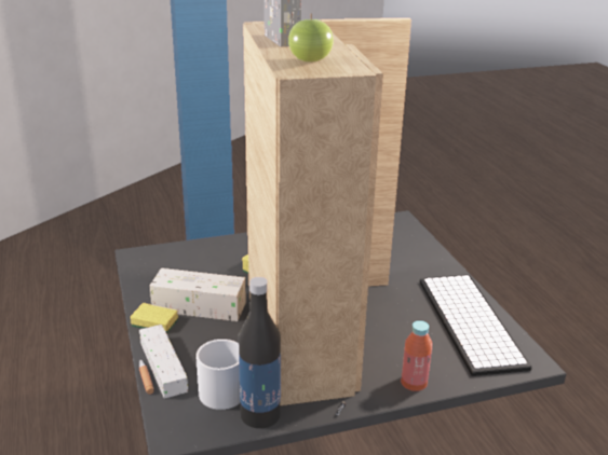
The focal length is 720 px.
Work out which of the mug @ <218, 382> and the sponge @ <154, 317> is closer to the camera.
the mug
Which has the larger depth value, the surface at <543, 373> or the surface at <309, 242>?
the surface at <543, 373>
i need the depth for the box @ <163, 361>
around 1.45 metres
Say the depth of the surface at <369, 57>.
around 1.50 metres
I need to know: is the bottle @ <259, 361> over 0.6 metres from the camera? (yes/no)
yes
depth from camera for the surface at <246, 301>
around 1.71 metres
